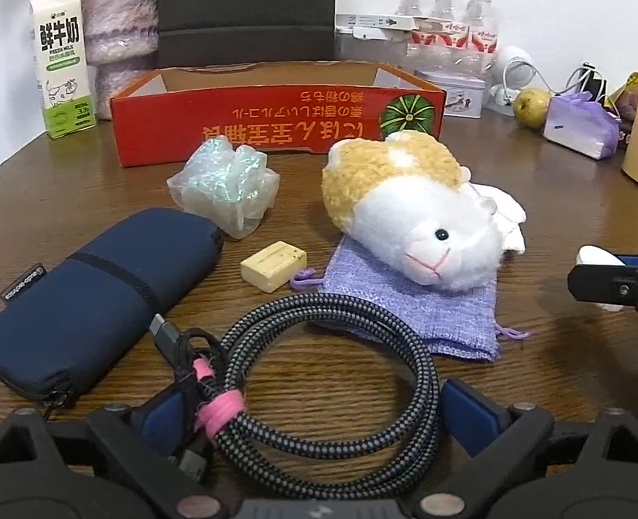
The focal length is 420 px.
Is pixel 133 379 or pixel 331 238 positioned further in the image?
pixel 331 238

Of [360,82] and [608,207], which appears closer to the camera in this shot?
[608,207]

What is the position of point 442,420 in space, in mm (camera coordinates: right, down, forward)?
(44, 57, 136)

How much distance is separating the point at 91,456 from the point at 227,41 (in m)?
0.576

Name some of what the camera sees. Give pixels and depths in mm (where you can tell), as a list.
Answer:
- purple bag (414, 307): 197 mm
- coiled braided cable (324, 391)

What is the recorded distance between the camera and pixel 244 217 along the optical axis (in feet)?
0.806

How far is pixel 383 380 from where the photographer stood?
0.553 ft

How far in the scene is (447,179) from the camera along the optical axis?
24.2 centimetres

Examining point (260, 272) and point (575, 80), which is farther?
point (575, 80)

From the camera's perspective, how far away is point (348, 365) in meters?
0.175

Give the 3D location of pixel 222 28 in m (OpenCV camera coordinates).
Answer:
(-0.135, -0.328, 0.515)

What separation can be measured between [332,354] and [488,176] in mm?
286

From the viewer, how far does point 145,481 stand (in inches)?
2.46

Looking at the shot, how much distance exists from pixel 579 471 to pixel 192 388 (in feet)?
0.370

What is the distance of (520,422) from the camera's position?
0.083m

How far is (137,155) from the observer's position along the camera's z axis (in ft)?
1.209

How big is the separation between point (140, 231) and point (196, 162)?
0.190 feet

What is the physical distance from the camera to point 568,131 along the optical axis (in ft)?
1.679
